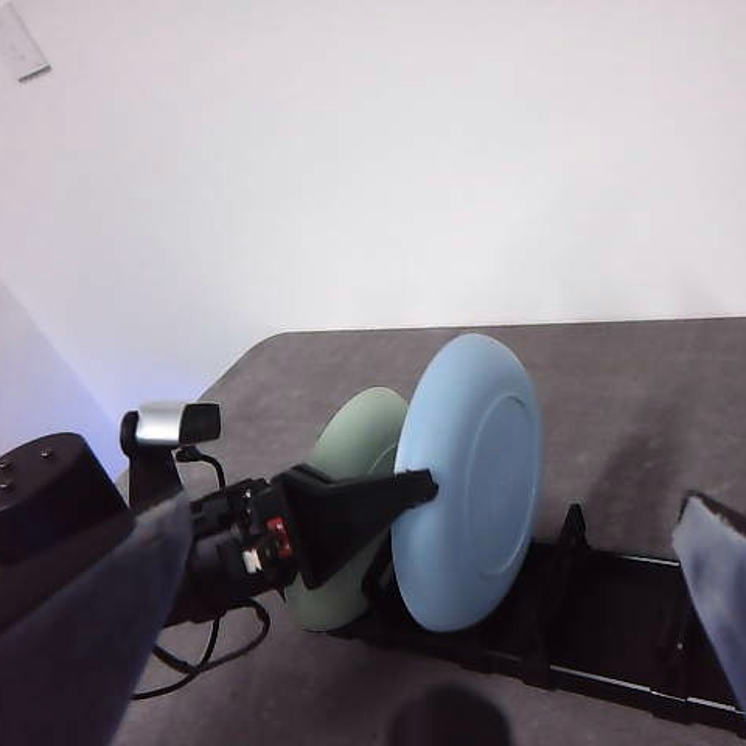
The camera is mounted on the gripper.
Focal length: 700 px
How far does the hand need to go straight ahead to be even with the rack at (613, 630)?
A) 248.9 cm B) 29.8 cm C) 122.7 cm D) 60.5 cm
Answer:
B
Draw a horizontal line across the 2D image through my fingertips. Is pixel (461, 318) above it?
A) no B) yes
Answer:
B
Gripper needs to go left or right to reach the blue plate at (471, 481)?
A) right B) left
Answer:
A
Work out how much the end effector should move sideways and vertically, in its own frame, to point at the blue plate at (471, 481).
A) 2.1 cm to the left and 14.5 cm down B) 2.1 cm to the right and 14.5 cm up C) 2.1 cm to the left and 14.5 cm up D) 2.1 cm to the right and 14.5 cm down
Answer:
D
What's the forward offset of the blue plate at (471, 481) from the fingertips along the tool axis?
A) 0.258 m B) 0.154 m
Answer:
A
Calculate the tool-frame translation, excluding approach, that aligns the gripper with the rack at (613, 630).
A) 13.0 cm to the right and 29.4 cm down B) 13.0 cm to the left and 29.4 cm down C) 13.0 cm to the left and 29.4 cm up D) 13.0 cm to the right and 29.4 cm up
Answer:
A
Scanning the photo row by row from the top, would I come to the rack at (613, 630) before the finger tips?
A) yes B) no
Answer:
B
